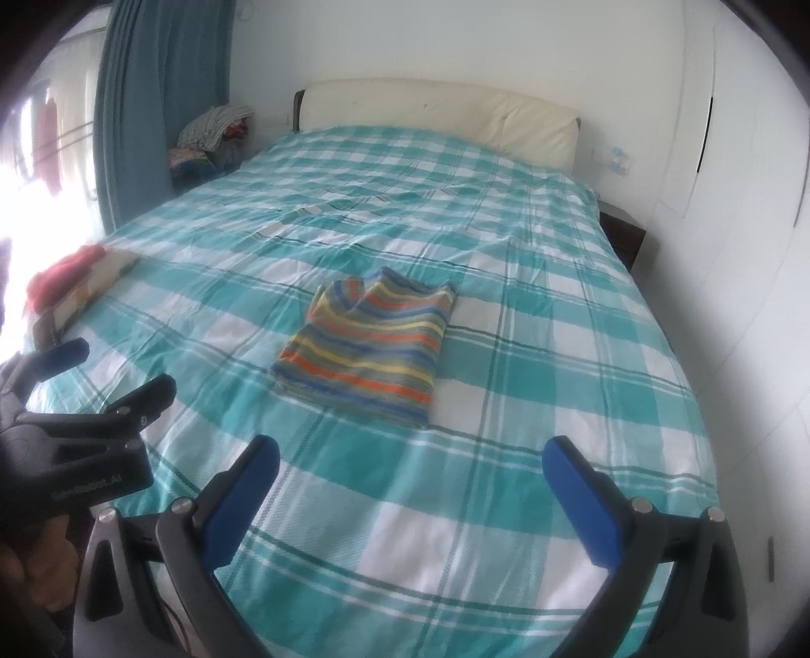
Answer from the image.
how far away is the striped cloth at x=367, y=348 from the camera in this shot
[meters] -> 0.388 m.
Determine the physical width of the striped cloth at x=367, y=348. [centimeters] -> 17.6 cm.
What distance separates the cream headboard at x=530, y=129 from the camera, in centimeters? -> 122.2 cm.
